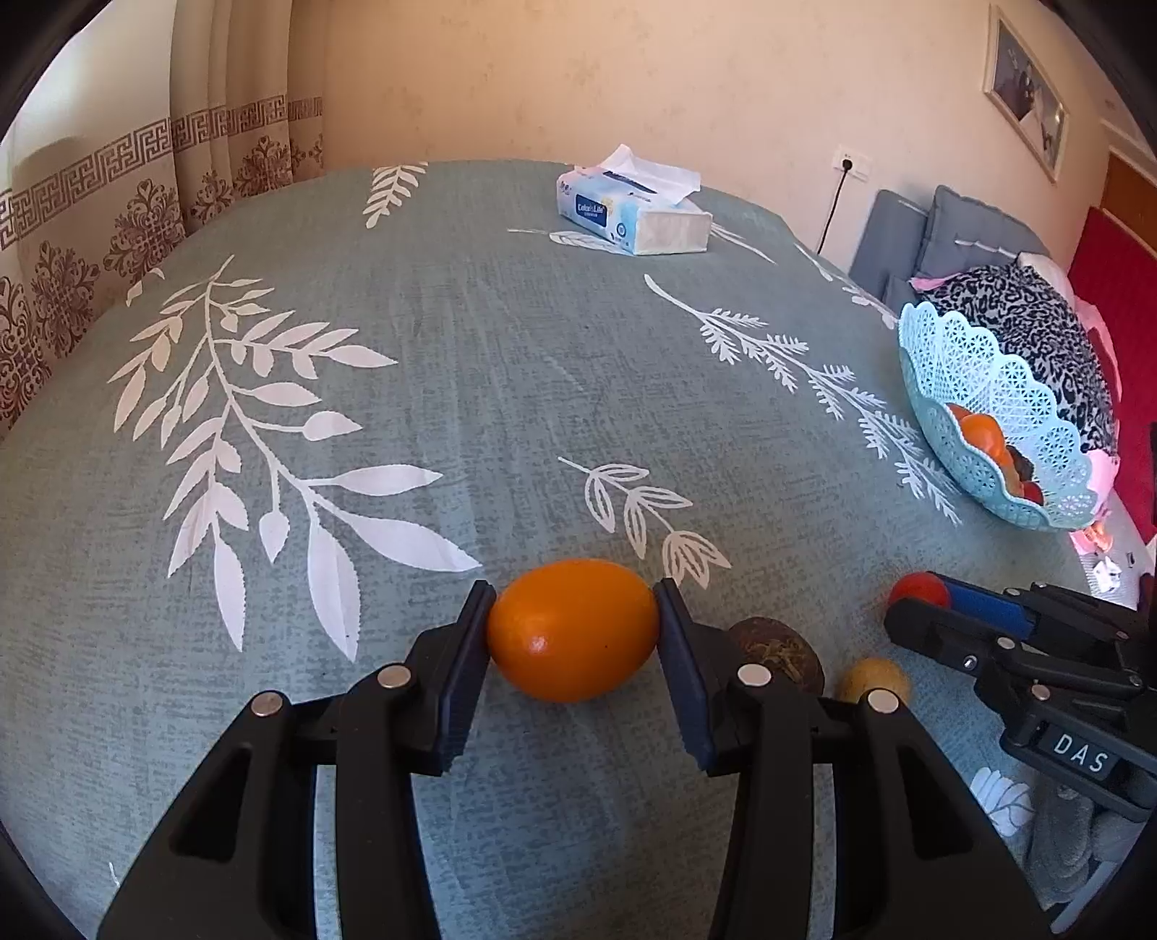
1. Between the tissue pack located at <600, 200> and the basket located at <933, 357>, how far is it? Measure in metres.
0.313 metres
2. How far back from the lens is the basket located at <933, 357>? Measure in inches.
10.6 inches
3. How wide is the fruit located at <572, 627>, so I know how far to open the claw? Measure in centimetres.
4.2 centimetres
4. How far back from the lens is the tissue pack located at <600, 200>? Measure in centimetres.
32.8 centimetres
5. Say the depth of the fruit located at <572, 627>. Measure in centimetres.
9.7 centimetres
